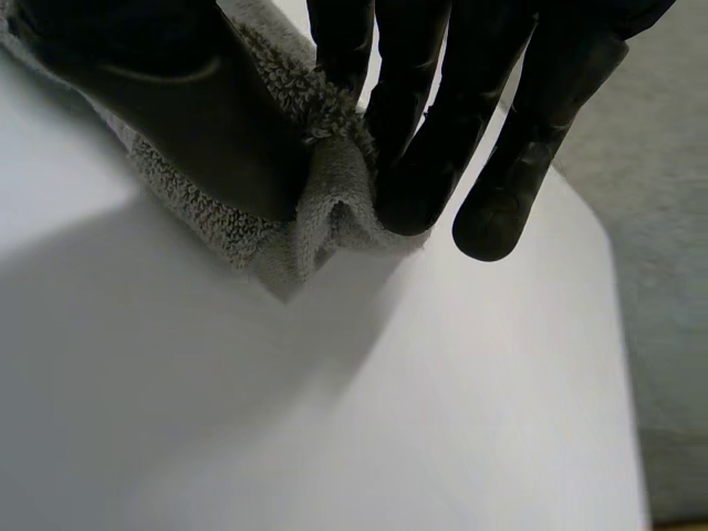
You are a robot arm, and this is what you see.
the spot at pixel (395, 416) distance from viewpoint - 179 mm
the spot at pixel (333, 371) depth value - 169 mm
the spot at pixel (342, 456) camera distance - 156 mm
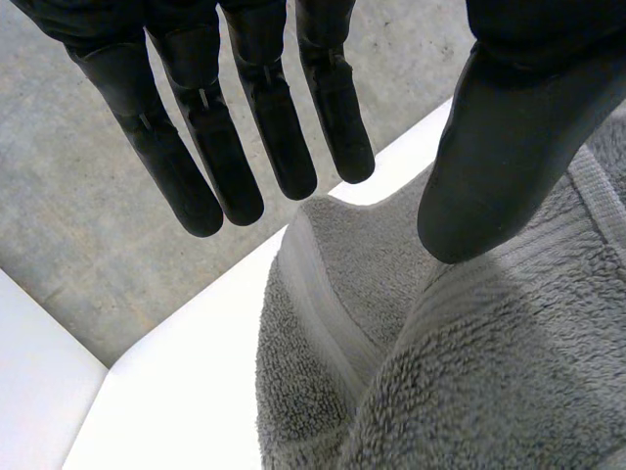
the spot at pixel (4, 108) distance from viewpoint - 520 mm
the spot at pixel (222, 282) depth value - 590 mm
the spot at pixel (232, 410) camera distance - 281 mm
